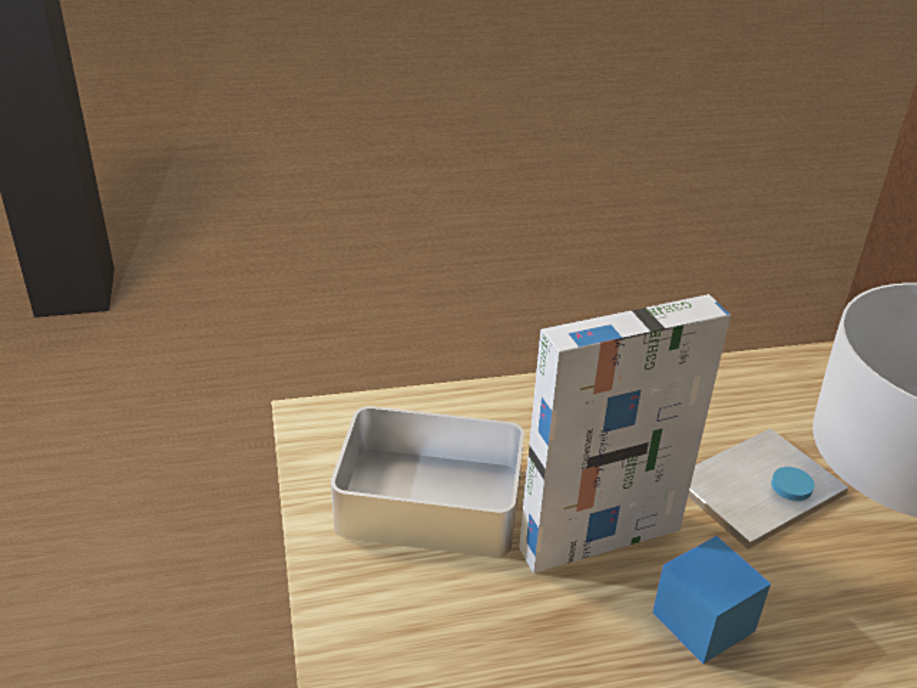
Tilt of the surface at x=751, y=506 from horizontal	0°
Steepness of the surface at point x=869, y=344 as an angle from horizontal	88°
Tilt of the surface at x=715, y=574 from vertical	90°
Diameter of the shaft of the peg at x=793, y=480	0.039 meters
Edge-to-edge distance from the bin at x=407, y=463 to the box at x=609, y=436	0.007 meters
